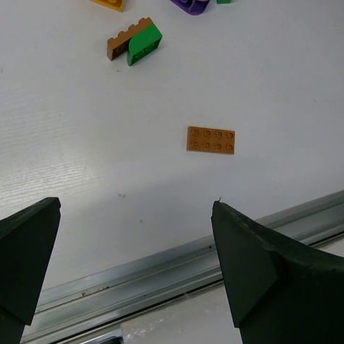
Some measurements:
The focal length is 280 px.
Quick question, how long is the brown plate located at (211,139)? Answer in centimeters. 6.5
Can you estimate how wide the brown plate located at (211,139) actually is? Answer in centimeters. 3.1
